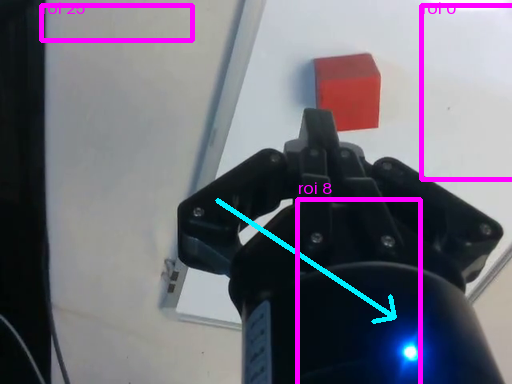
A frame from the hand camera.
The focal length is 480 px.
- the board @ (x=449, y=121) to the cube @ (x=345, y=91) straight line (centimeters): 14.0
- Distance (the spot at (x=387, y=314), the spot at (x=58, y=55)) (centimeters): 42.5
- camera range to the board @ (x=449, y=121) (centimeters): 47.7
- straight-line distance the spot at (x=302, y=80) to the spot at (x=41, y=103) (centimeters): 25.2
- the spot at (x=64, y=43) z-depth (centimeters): 43.7
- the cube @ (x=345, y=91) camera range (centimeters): 39.7
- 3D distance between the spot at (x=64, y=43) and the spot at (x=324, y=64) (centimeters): 23.2
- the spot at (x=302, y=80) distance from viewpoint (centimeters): 45.2
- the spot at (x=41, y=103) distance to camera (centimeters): 47.4
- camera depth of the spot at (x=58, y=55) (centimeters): 44.4
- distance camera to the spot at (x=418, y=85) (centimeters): 45.4
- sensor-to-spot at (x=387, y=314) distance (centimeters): 10.8
